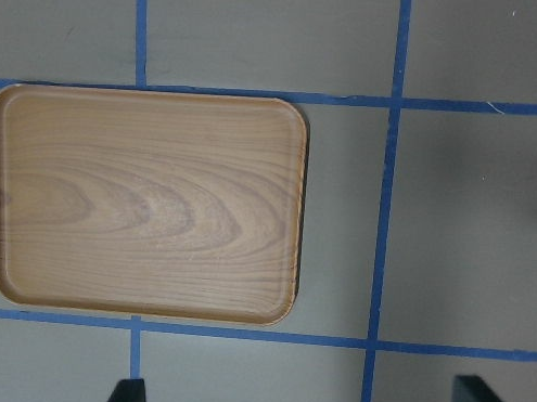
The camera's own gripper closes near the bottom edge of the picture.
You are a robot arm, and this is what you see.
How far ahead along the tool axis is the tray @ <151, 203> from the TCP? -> 34.8cm.
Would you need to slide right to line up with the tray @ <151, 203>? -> No.
